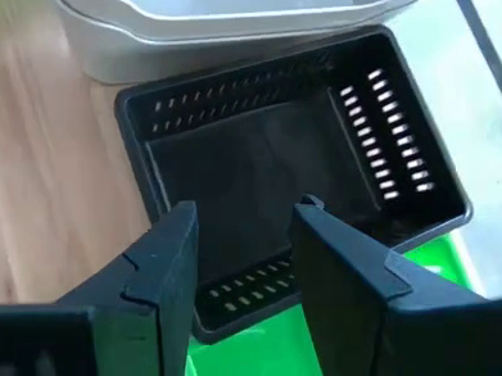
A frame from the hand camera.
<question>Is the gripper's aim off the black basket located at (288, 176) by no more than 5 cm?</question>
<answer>Nope.</answer>
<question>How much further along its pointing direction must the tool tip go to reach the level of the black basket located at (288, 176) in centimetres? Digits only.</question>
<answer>18.7</answer>
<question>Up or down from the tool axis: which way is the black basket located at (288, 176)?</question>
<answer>down</answer>
